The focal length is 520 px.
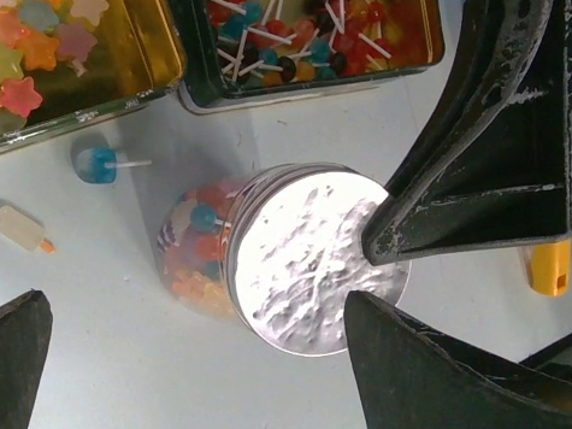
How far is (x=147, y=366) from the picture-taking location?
29.4 cm

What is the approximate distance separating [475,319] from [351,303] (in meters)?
0.343

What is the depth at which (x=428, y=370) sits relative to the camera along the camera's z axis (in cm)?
9.8

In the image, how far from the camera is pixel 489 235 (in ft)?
0.784

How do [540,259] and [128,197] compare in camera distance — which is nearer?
[128,197]

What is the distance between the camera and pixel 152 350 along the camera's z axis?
0.296 meters

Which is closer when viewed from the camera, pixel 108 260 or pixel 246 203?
pixel 246 203

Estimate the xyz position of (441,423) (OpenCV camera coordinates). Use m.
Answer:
(0.026, 0.036, 0.093)

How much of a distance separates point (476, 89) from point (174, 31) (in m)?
0.144

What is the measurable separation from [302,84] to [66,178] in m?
0.145

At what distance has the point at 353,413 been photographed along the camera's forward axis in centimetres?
38.1

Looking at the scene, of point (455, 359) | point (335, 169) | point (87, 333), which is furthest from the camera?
point (87, 333)

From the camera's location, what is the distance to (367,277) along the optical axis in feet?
0.786

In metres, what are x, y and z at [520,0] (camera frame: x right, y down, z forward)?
(0.087, -0.080, 0.215)

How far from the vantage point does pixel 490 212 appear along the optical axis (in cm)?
23.8

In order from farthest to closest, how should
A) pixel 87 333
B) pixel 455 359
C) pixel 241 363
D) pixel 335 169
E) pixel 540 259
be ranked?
pixel 540 259 → pixel 241 363 → pixel 87 333 → pixel 335 169 → pixel 455 359

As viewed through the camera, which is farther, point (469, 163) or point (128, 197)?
point (128, 197)

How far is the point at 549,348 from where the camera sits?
517 millimetres

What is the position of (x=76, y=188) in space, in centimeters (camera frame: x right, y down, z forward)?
(-11.7, -1.5, 27.5)

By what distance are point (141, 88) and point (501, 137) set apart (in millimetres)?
187

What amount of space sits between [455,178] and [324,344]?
0.090 m

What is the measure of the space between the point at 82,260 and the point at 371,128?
231mm

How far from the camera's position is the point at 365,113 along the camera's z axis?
1.299 feet
